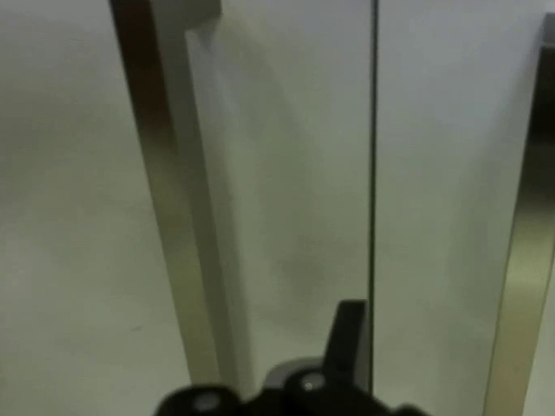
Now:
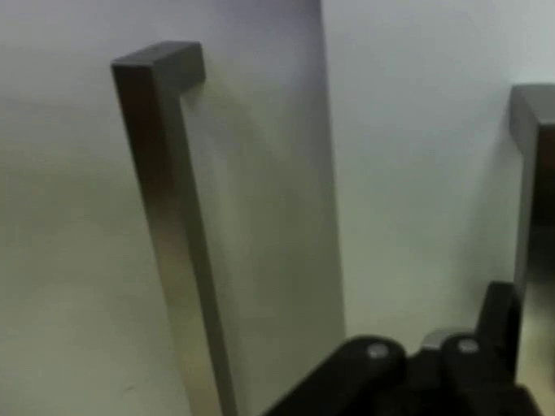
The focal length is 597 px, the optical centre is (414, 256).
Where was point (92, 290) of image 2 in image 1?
[101, 225]
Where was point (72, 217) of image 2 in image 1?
[81, 147]
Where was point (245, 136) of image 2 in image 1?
[262, 81]
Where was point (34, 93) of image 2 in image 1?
[43, 10]
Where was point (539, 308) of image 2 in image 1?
moved
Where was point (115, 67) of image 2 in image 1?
out of view
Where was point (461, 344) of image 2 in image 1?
on the gripper
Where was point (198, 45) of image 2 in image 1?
out of view
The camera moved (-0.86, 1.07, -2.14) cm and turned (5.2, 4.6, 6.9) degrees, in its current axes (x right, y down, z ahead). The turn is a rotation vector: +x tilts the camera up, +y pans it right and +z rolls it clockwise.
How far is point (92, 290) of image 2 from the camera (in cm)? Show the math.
Match in image 1: (101, 225)
Lens distortion: small
Without the rotation = (101, 225) rotated by (-5.2, -4.6, -6.9) degrees = (38, 322)
Disparity in x = 38 - 92 = -54 px
Pixels from centre = 38 - 414 = -376 px
Depth = (focal length * move right - pixels from centre * move ahead) / disparity = (597 * (-0.86) - (-376) * (-2.14)) / (-54) = (-513.42 - 804.64) / (-54) = -1318.06 / (-54) = 24.4 cm
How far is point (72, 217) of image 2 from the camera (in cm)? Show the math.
Match in image 1: (81, 147)
Lens distortion: small
Without the rotation = (81, 147) rotated by (-5.2, -4.6, -6.9) degrees = (11, 243)
Disparity in x = 11 - 72 = -61 px
Pixels from centre = 11 - 414 = -403 px
Depth = (focal length * move right - pixels from centre * move ahead) / disparity = (597 * (-0.86) - (-403) * (-2.14)) / (-61) = (-513.42 - 862.42) / (-61) = -1375.84 / (-61) = 22.6 cm
